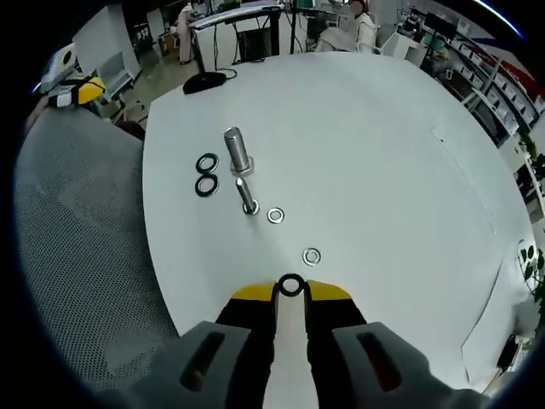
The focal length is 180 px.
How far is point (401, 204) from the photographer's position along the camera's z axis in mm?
215

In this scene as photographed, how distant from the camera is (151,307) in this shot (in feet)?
0.531

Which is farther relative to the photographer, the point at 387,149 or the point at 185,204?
the point at 387,149

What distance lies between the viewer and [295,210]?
21.2 centimetres

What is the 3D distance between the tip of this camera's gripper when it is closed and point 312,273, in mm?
60

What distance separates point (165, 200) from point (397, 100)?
1.768ft

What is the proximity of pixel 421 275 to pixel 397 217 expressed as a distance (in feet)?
0.291

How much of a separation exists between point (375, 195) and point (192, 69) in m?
3.627

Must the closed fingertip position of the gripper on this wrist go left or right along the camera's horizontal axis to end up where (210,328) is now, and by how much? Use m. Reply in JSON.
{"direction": "left", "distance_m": 0.040}

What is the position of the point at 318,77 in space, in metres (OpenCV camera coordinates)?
(0.084, -0.311, 0.356)

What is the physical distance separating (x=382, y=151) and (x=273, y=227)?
21.3cm

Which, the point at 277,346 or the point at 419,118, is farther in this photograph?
the point at 419,118

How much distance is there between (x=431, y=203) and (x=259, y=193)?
26.5 centimetres

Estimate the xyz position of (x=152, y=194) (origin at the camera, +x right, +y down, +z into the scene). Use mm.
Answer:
(-202, -15, 222)

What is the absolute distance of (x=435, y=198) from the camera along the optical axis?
22.0 centimetres

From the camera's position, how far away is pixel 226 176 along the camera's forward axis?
23.2cm

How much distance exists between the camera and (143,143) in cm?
28.5

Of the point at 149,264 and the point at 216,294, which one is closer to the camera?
the point at 216,294

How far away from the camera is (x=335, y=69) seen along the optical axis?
15.18 inches

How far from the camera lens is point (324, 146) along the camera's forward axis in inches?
10.00

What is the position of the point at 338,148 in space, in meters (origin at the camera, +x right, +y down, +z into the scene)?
(0.081, -0.083, 0.253)

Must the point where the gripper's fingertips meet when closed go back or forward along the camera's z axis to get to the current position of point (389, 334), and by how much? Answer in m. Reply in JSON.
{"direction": "back", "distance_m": 0.082}

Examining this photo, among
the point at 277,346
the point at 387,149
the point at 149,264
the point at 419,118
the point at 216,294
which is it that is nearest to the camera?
the point at 277,346

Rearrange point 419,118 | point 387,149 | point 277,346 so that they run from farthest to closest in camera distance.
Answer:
1. point 419,118
2. point 387,149
3. point 277,346

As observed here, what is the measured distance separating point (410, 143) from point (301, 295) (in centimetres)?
31.9

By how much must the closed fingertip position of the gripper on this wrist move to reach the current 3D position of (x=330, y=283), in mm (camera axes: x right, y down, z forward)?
(38, 30, 49)

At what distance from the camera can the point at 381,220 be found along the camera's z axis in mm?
206
